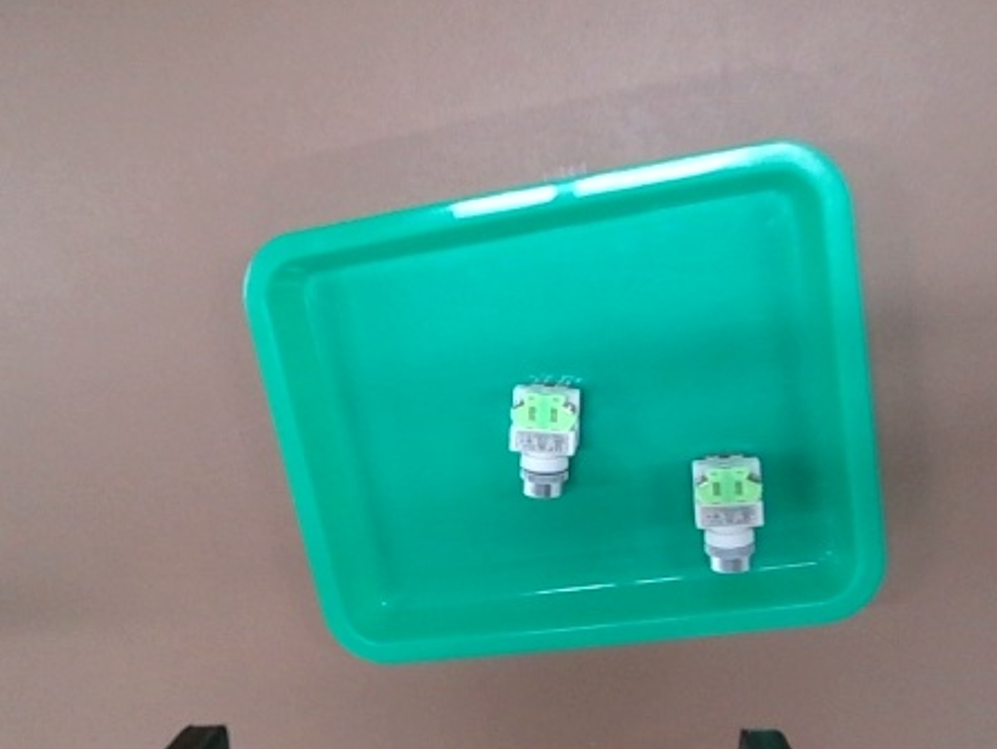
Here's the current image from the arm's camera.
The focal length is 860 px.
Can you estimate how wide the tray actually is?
Roughly 335mm
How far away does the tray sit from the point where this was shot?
Roughly 547mm
